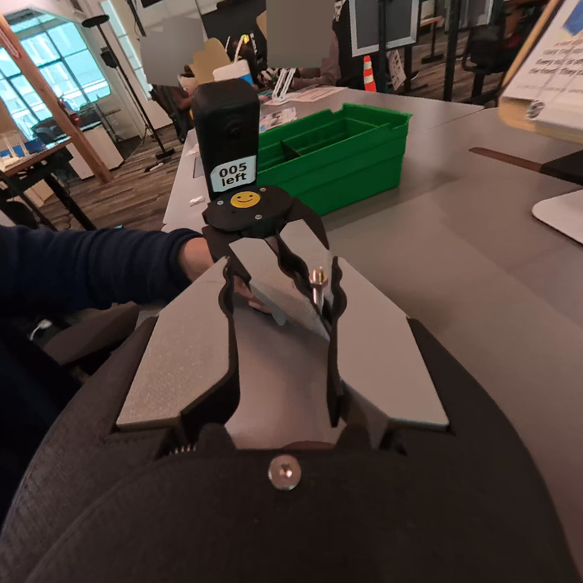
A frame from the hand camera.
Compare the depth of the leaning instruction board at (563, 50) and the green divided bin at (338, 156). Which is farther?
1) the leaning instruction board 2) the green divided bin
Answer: 2
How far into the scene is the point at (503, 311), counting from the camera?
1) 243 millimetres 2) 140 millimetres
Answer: 1
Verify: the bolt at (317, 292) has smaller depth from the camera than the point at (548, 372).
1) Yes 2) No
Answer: 1
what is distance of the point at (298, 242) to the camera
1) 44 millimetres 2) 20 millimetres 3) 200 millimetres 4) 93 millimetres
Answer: 3
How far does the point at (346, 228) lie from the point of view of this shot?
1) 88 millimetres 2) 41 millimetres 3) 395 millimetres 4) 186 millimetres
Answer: 3
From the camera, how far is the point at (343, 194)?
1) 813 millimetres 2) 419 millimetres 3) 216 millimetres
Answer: 2
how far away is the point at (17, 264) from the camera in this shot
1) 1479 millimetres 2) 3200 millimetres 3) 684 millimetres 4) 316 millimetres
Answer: 4
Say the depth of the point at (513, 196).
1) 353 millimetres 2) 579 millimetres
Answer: 1
